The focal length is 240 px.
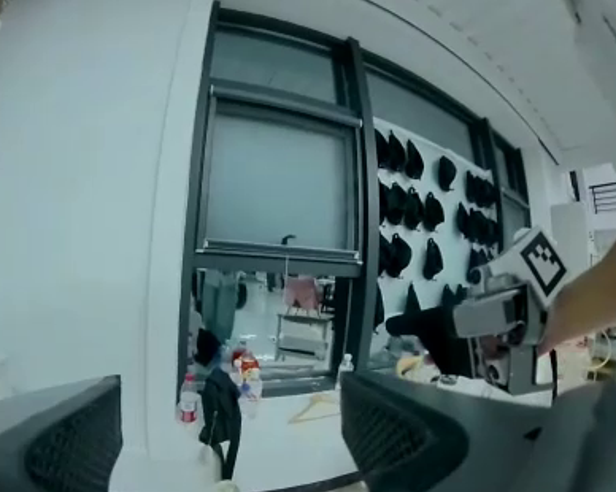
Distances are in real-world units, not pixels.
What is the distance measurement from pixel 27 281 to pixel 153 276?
43.9 centimetres

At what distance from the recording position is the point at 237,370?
3.033 feet

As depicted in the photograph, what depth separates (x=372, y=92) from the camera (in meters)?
1.636

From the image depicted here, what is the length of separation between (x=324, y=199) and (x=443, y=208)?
103.4 centimetres

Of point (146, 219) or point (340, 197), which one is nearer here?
point (146, 219)

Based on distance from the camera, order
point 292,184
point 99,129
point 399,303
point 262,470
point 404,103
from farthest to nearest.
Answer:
point 404,103 > point 399,303 > point 292,184 > point 262,470 > point 99,129

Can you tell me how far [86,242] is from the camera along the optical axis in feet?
1.673

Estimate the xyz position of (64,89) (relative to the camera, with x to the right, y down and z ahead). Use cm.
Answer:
(-80.4, -60.1, 47.2)

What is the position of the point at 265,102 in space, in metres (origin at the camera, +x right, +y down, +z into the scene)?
(-0.175, -0.730, 1.109)

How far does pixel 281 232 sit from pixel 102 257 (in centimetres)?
80.1

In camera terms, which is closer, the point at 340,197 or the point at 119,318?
the point at 119,318

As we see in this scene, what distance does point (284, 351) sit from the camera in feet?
4.050

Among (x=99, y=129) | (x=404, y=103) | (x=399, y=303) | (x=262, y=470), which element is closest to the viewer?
(x=99, y=129)

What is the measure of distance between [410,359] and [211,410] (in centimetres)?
80.3

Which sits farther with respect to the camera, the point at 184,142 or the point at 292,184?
the point at 292,184

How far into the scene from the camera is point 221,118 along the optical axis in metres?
1.070

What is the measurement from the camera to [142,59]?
0.614 metres

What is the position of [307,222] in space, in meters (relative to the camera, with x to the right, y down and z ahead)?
(-0.002, -0.117, 1.239)

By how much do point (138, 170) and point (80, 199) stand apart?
213 mm

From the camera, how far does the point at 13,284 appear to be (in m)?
0.371

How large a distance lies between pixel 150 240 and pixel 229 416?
0.660 m

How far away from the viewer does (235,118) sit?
3.622 feet

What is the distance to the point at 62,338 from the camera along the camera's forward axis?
0.446m
